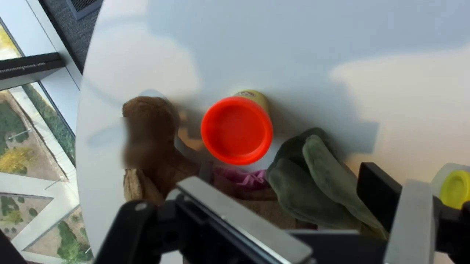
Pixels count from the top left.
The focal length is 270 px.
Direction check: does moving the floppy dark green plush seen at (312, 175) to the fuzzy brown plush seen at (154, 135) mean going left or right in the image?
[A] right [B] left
B
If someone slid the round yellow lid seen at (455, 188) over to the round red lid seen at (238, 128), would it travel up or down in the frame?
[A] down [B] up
B
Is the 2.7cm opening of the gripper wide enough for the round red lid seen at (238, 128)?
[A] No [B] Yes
A
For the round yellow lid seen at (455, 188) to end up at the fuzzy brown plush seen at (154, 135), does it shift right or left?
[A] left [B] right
A
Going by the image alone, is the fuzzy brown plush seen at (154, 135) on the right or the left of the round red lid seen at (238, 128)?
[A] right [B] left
B
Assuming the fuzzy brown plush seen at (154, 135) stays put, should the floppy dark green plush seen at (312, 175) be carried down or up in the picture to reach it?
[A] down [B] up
B
